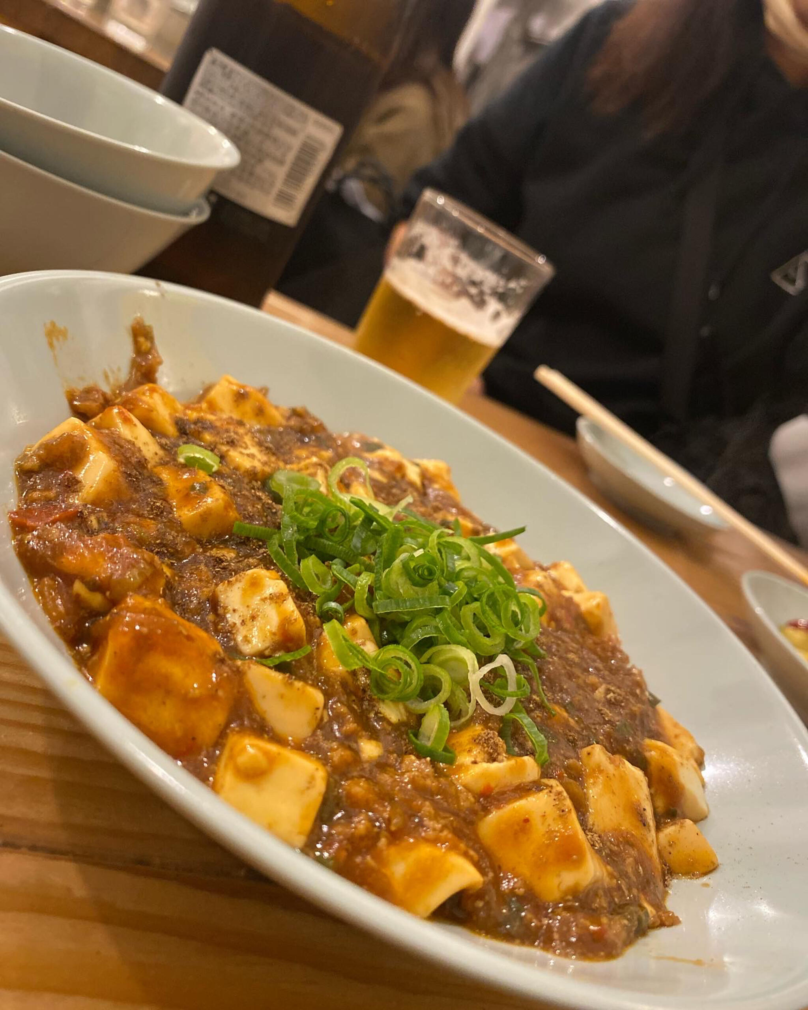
* **measured distance the minced meat sauce @ (x=348, y=702) to the cube of tofu @ (x=163, y=675) (centimeters):** 4
* **range to point (x=51, y=514) (centimeters):** 21
* **depth at the minced meat sauce (centimeters):** 22
* **camera range to the white ceramic bowl @ (x=640, y=485) (centimeters):** 47
* **the chopped green onion garnish @ (x=412, y=605) vs the cube of tofu @ (x=163, y=675) closest:** cube of tofu
* **the glass of beer @ (x=449, y=296) vs the mapo tofu dish @ (x=363, y=664) nearer:** mapo tofu dish
* **lens-to-point (x=469, y=346) distance (centimeters):** 44
